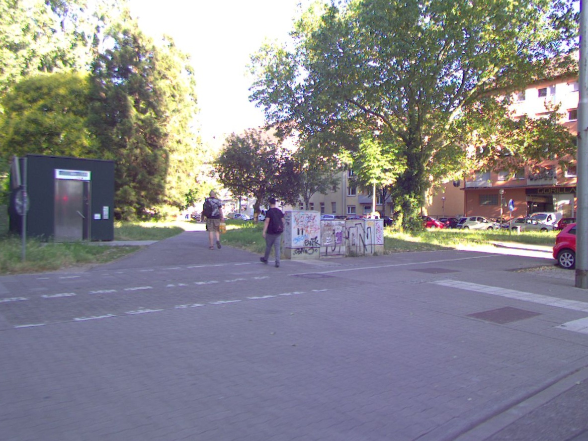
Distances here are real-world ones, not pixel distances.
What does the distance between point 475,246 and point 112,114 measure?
25597mm

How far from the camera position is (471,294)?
9.05 meters

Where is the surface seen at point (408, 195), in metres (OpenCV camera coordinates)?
(9.04, -1.93, 38.30)

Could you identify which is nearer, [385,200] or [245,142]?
[245,142]

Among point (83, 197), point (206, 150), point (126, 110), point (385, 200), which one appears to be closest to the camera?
point (83, 197)

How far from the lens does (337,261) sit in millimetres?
13862

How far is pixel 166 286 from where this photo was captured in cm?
937

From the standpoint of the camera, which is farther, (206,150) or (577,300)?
(206,150)

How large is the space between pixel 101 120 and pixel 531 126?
32063 millimetres

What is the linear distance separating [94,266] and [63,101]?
26.5 metres

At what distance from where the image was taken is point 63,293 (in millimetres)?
8591

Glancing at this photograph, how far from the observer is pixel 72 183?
17.2 meters

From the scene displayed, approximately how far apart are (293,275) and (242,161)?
3381 cm

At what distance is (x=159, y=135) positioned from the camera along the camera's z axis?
3536cm

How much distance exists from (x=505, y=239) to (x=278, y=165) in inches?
953

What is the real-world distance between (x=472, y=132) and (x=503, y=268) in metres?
30.7

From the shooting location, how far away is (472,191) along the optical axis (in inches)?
2314

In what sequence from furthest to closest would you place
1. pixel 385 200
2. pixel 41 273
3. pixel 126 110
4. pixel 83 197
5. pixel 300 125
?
pixel 385 200, pixel 300 125, pixel 126 110, pixel 83 197, pixel 41 273

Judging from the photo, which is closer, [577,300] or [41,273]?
[577,300]

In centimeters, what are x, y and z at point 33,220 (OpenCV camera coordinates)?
(-850, 1, 1656)

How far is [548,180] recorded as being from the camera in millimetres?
50789

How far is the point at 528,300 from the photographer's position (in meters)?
8.56

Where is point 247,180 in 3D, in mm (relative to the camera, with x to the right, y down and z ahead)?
(-4516, -3748, 48451)
